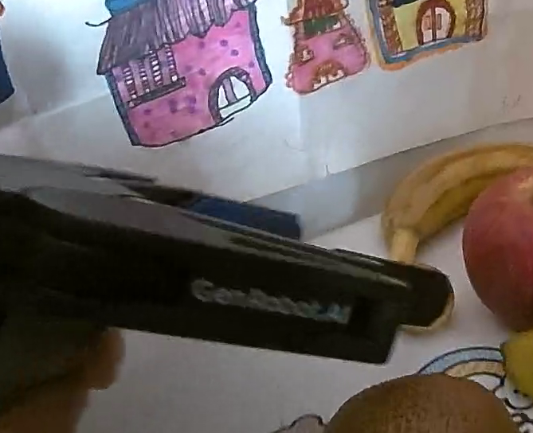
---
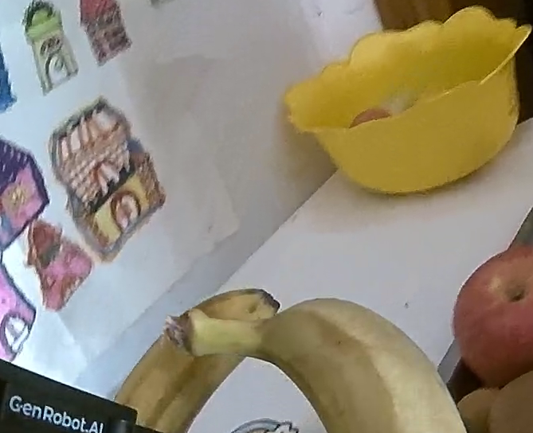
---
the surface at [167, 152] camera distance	47.2 centimetres
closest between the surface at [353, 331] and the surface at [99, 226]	the surface at [353, 331]
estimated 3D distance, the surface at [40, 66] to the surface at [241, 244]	23.2 centimetres
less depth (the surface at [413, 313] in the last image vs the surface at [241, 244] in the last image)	the surface at [413, 313] in the last image
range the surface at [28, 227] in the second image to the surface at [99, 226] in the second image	5.7 centimetres
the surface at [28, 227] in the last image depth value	37.9 centimetres
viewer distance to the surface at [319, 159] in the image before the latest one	30.9 centimetres
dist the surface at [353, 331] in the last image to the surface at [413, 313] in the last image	21.4 centimetres
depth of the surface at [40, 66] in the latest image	39.5 centimetres
